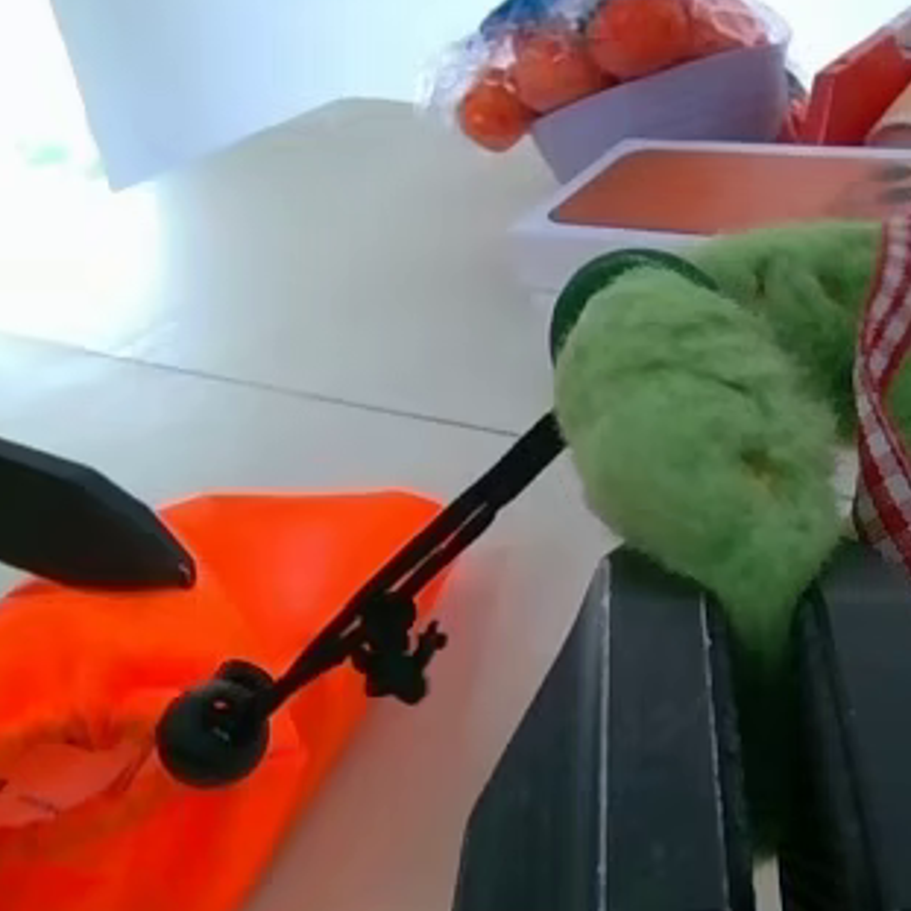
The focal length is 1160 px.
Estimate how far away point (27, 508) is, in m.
0.237
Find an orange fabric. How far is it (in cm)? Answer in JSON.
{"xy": [19, 786], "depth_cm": 22.3}
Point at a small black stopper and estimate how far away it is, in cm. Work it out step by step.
Pixel: (215, 733)
Edges: (167, 770), (258, 701)
Apparent size = sqrt((258 - 167)^2 + (770 - 701)^2) = 114 px
Real size ≈ 1.8 cm
Depth = focal length * real size / apparent size = 1160 * 1.8 / 114 = 18.3 cm
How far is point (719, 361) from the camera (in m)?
0.090
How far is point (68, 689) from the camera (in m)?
0.230
